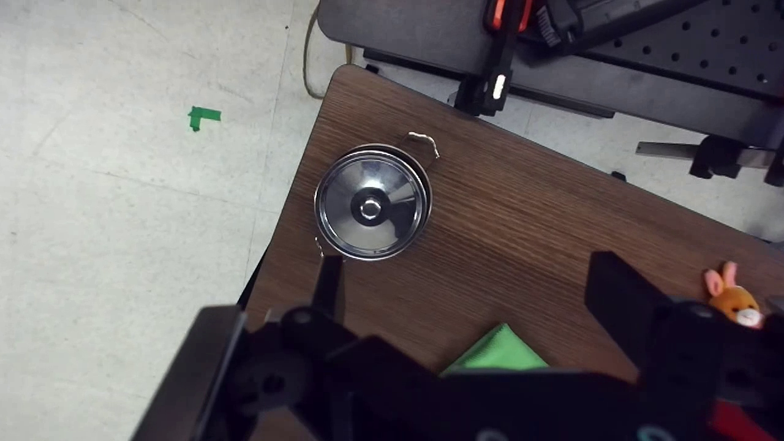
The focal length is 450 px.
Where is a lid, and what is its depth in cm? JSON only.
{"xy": [349, 223], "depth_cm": 37.9}
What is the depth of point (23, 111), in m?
1.130
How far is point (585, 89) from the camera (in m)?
0.397
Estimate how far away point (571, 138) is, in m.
1.111
